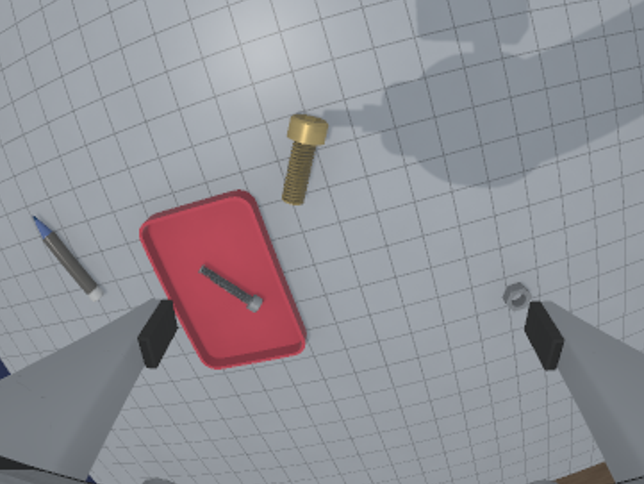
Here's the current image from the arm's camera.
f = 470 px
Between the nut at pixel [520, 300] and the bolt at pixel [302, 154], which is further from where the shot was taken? The nut
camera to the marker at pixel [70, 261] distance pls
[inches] 13.6 inches
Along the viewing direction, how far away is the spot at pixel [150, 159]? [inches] 12.5 inches
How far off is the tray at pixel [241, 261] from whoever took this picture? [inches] 13.6 inches
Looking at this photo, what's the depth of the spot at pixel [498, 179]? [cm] 31.2 centimeters
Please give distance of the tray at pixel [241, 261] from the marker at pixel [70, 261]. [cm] 14.5 centimeters
